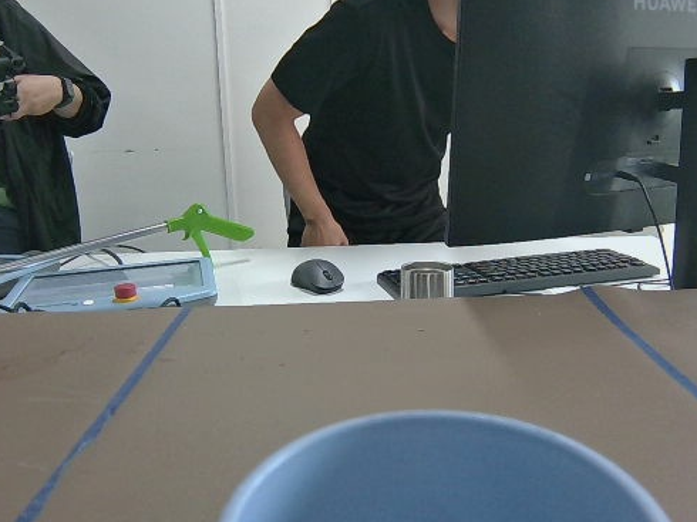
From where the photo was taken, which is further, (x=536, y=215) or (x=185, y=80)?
(x=185, y=80)

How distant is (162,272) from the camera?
1086mm

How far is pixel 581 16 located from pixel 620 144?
0.159m

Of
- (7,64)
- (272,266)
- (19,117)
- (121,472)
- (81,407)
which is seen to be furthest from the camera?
(19,117)

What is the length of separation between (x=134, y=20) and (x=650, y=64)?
2095mm

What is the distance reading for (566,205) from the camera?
2.523 ft

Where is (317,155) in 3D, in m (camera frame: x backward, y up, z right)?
(-1.328, 0.212, -0.061)

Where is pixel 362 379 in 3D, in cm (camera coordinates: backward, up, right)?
(-48.3, -8.7, 1.0)

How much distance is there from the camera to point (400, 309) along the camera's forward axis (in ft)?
2.079

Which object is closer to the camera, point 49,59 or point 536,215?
point 536,215

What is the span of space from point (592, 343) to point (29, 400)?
0.430 m

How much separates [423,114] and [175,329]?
0.789 metres

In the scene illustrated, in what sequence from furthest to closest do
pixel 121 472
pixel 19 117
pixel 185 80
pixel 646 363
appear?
pixel 185 80
pixel 19 117
pixel 646 363
pixel 121 472

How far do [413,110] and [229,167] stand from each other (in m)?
1.410

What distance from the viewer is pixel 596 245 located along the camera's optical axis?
4.047ft

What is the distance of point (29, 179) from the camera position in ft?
5.298

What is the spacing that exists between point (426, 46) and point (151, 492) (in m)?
1.018

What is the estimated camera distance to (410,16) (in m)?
1.174

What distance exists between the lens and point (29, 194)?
1.608 m

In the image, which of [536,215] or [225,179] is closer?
[536,215]

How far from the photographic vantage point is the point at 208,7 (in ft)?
7.867

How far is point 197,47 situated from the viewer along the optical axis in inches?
95.54

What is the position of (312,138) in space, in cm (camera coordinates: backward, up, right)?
(-131.7, 24.5, -7.2)
